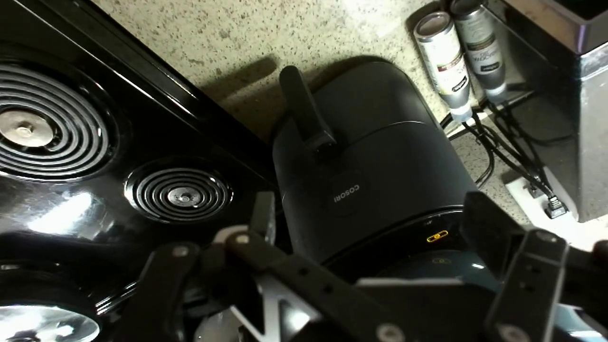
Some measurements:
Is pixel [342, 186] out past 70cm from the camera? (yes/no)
No.
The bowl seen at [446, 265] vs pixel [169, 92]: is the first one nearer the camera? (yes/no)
Yes.
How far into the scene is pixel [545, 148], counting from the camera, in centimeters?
45.2
